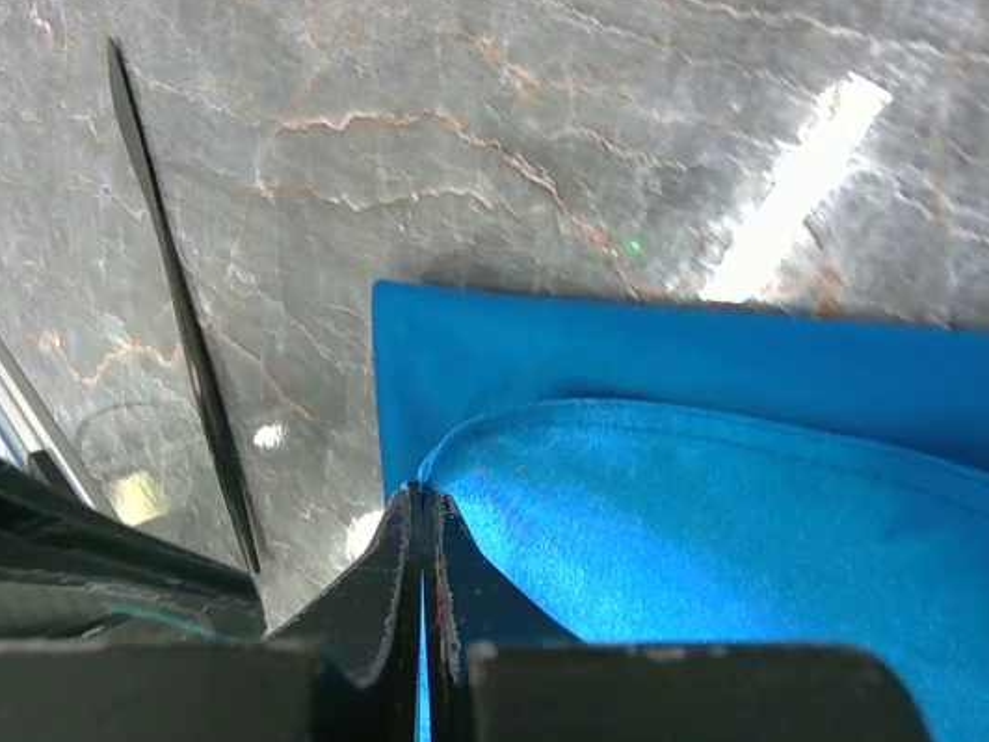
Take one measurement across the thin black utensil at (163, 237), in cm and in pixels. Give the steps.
Actual size ≈ 21.4 cm
Endpoints: (109, 42), (257, 572)
Apparent size = √((257 − 109)² + (572 − 42)²) = 550 px
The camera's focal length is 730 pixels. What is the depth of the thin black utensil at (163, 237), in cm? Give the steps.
Distance = focal length × actual size / apparent size = 730 × 21.4 / 550 = 28.4 cm
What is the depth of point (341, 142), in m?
0.202
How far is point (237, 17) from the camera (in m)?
0.220
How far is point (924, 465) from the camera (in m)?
0.120
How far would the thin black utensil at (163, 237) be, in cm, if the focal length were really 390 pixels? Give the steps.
Distance = focal length × actual size / apparent size = 390 × 21.4 / 550 = 15.2 cm
